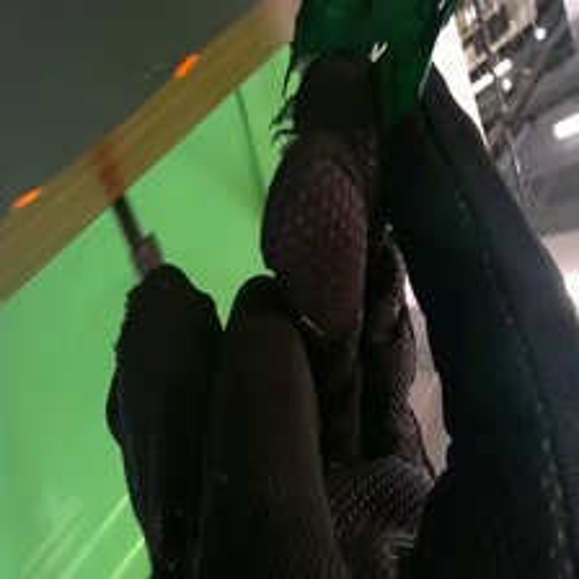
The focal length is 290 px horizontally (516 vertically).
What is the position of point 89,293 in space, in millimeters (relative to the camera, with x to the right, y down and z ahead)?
(-719, 12, 1025)

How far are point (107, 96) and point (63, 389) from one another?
1.043m

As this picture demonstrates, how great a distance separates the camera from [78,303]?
3.329 ft

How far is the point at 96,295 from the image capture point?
1033 millimetres

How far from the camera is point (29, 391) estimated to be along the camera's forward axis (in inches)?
38.06

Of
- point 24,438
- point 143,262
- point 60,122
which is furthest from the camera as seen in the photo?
point 24,438

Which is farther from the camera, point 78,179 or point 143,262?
point 143,262

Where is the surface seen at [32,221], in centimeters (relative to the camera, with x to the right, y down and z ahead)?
(-24.0, -3.4, 26.7)

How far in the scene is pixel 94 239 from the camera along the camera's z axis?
1.027m

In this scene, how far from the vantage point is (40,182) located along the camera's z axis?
0.239 metres

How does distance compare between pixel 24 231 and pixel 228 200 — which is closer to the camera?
pixel 24 231

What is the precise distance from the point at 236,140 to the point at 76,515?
989mm

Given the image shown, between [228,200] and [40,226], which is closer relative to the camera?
[40,226]

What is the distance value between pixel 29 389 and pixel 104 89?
1.077 metres

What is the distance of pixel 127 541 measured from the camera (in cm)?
109.3

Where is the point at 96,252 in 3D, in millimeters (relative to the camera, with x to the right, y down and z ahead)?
(-695, -71, 1031)

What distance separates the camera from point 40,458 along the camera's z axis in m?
0.977

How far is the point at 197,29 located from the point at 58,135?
0.405 ft

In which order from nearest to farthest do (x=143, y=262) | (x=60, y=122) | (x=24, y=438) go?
(x=60, y=122) → (x=143, y=262) → (x=24, y=438)

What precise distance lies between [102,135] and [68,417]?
1.019m

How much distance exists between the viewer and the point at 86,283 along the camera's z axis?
3.346ft

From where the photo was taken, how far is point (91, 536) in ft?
3.442

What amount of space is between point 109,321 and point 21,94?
1.017m
